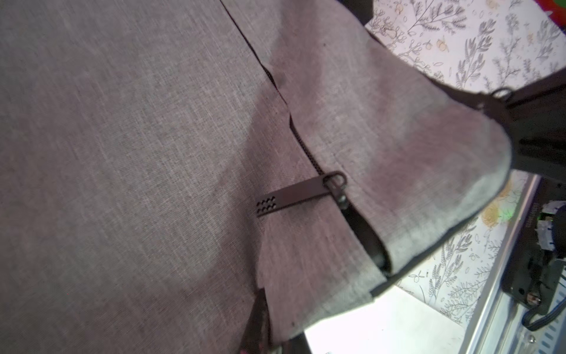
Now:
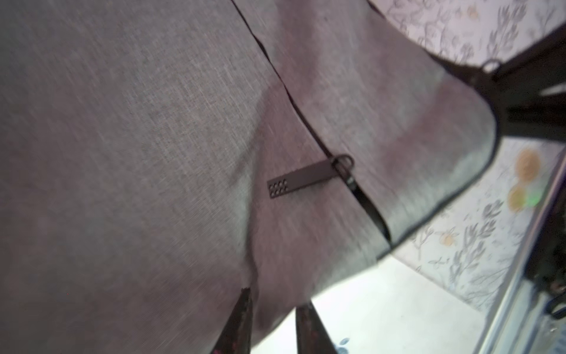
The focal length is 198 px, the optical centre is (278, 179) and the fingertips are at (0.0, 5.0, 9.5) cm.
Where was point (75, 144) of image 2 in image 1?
[74, 162]
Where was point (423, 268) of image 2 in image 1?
[403, 282]
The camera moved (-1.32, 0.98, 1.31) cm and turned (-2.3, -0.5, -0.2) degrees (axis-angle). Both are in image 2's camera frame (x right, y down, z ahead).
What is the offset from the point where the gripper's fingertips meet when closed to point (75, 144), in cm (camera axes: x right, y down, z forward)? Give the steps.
Match in image 1: (74, 162)
Lens distortion: small, but non-square pixels can throw off triangulation
Estimated depth ≈ 10.5 cm
Right of the camera = (x - centre x) × depth / focal length = (75 - 278) × 10.5 / 198 = -10.8 cm
Down from the camera = (y - centre y) × depth / focal length = (144 - 179) × 10.5 / 198 = -1.9 cm
From the fingertips = (right, down, depth) - fingertips = (-10.8, -1.9, 10.5) - (0.0, 5.0, 9.5) = (-10.8, -6.9, 1.0) cm
Between the fingers? no
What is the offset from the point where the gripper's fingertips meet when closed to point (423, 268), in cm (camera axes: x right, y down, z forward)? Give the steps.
Match in image 1: (403, 282)
Lens distortion: small
With the camera's turn undone = (403, 282) rotated by (2.3, 0.5, 0.2) degrees = (403, 273)
Disparity in x = 403 - 423 = -20 px
Pixels from centre = 403 - 278 = 125 px
Depth = (focal length × move right - pixels from centre × move ahead) / disparity = (198 × (-1.32) - 125 × 1.31) / (-20) = (-261.36 - 163.75) / (-20) = -425.11 / (-20) = 21.3 cm
Right of the camera ≈ 15.7 cm
Down from the camera ≈ 8.9 cm
From the fingertips = (right, down, depth) - fingertips = (15.7, 8.9, 21.3) - (0.0, 5.0, 9.5) = (15.7, 3.9, 11.8) cm
Between the fingers? no
